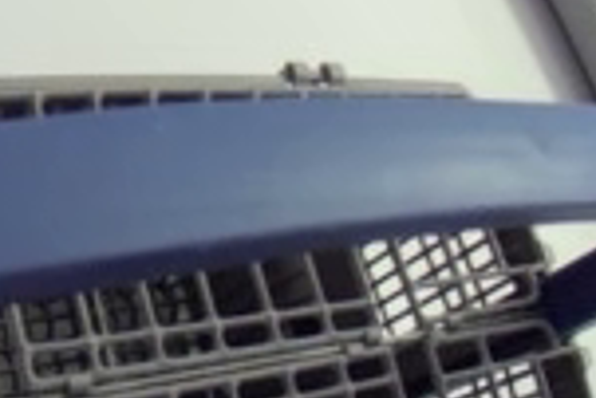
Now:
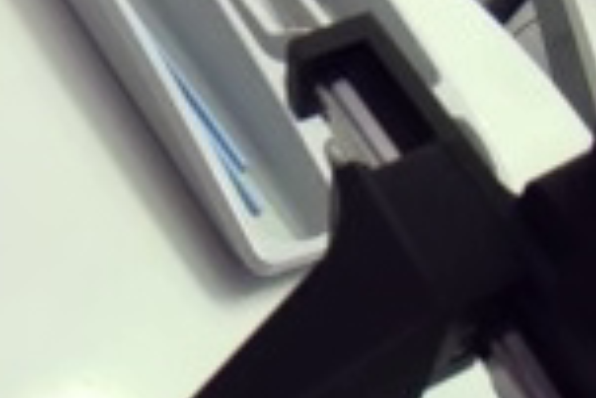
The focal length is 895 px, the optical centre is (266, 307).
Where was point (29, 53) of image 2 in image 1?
out of view
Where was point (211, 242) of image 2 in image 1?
out of view
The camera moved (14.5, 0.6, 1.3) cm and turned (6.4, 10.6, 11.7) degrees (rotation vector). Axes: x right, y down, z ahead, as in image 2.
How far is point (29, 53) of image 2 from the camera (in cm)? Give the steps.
Match in image 1: out of view, so can't triangulate
Estimated depth ≈ 51.7 cm
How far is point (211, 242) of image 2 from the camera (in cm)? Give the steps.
Match in image 1: out of view, so can't triangulate
Estimated depth ≈ 51.1 cm
